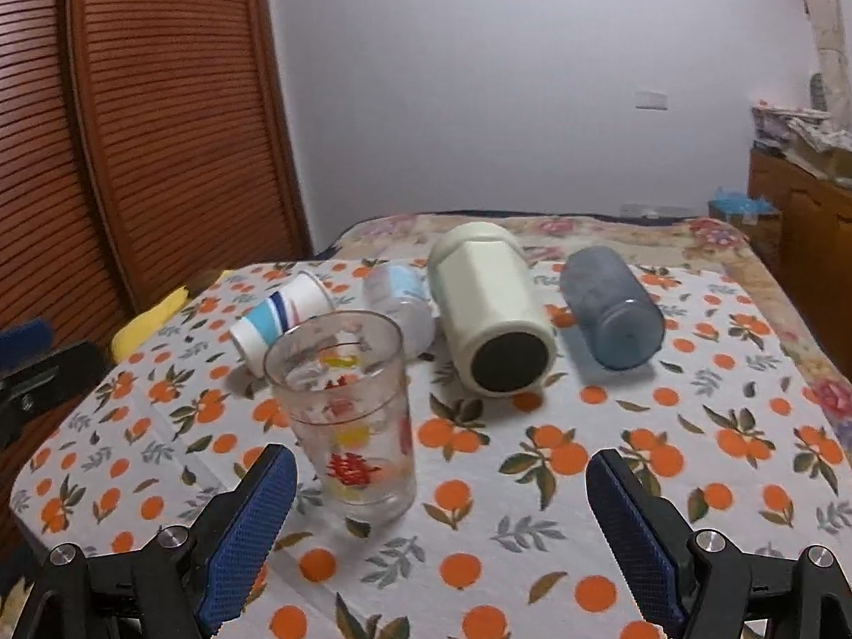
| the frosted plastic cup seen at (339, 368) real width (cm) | 5.5 |
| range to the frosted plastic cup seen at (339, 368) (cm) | 22.0 |
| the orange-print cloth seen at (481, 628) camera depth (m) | 0.164 |
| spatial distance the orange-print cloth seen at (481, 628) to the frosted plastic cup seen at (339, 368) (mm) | 150 |
